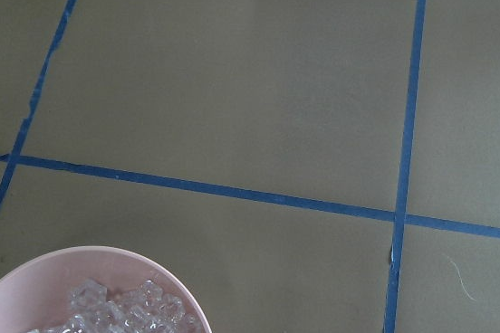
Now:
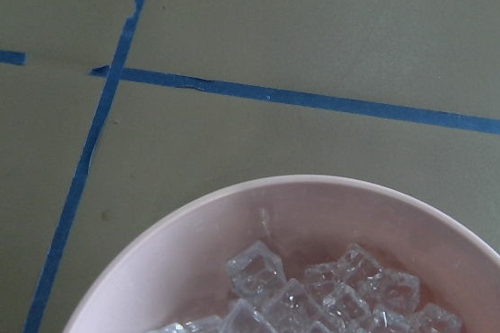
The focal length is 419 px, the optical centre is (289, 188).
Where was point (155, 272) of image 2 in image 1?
[12, 300]
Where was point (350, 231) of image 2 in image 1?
[135, 272]
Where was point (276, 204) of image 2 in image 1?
[82, 260]
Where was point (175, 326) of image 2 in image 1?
[35, 330]
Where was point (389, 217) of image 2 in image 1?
[145, 266]
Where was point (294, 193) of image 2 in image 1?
[89, 254]
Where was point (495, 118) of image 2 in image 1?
[263, 192]
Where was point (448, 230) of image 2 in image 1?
[167, 275]
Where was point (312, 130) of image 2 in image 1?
[144, 200]
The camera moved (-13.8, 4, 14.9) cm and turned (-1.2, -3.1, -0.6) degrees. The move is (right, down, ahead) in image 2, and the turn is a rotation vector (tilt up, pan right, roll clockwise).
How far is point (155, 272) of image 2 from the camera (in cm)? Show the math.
Same point in image 1: (12, 300)
Lens distortion: small
Without the rotation = (12, 300) rotated by (1.2, 3.1, 0.6) degrees = (44, 284)
Disparity in x = 44 − 155 = -111 px
Pixels from centre = 44 − 289 = -245 px
Depth = (focal length × move right − pixels from centre × move ahead) / disparity = (419 × (-13.8) − (-245) × 14.9) / (-111) = (-5782.2 − (-3650.5)) / (-111) = -2131.7 / (-111) = 19.2 cm
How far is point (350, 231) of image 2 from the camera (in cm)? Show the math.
Same point in image 1: (135, 272)
Lens distortion: small
Without the rotation = (135, 272) rotated by (1.2, 3.1, 0.6) degrees = (160, 260)
Disparity in x = 160 − 350 = -190 px
Pixels from centre = 160 − 289 = -129 px
Depth = (focal length × move right − pixels from centre × move ahead) / disparity = (419 × (-13.8) − (-129) × 14.9) / (-190) = (-5782.2 − (-1922.1)) / (-190) = -3860.1 / (-190) = 20.3 cm
